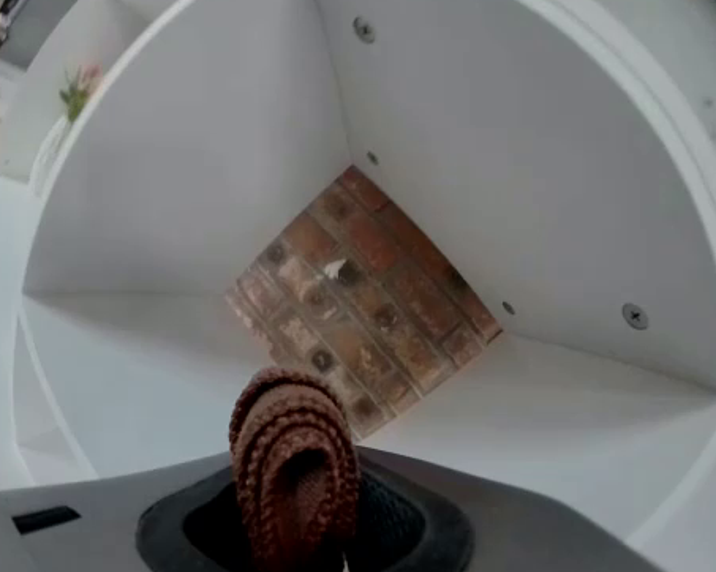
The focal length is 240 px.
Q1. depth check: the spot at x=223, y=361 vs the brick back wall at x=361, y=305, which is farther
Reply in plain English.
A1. The brick back wall at x=361, y=305 is further.

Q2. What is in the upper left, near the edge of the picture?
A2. It looks like a small plant or flowers with green leaves and pinkish blooms.

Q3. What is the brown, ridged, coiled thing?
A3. It looks like a rolled-up piece of brown textured fabric, perhaps a cloth or towel.

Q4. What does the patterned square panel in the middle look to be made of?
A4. It looks like weathered reddish-brown bricks, though it may be a printed brick pattern.

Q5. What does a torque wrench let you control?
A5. How tightly a bolt is turned

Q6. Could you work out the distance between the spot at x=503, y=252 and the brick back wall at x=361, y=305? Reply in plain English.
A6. Estimated: 8.6 inches.

